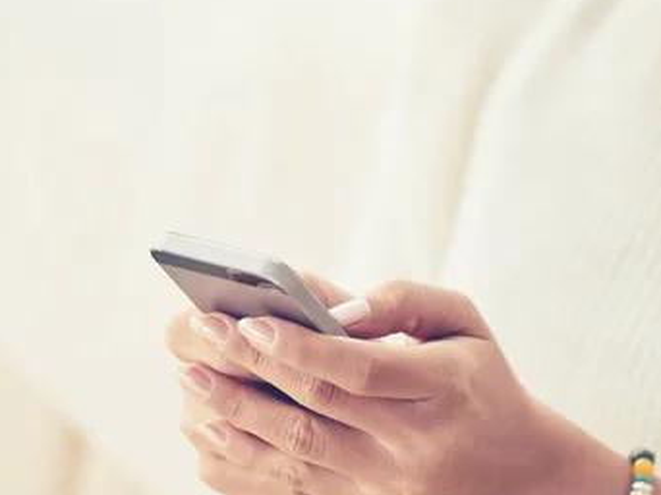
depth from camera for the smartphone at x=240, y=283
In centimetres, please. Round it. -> 59 centimetres
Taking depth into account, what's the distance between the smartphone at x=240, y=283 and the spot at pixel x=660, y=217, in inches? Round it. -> 13 inches
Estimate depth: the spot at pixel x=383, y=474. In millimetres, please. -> 662 millimetres
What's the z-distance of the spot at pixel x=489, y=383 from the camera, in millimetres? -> 662 millimetres
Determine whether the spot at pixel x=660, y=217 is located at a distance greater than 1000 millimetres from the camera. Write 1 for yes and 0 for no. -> 0
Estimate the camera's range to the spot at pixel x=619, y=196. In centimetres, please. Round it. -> 88 centimetres
